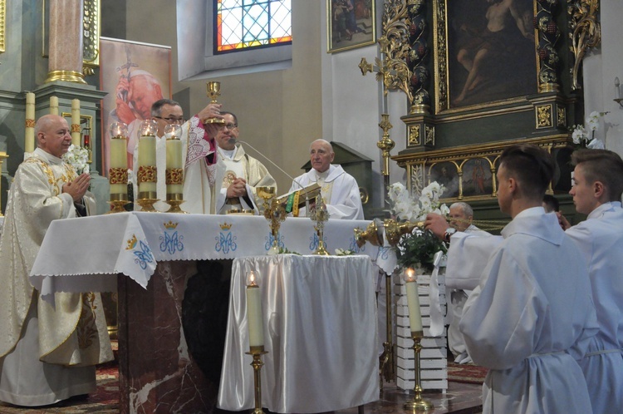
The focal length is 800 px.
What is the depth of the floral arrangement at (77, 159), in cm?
768.4
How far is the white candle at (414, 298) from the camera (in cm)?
421.1
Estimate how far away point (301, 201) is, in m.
4.82
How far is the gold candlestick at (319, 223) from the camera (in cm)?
454.7
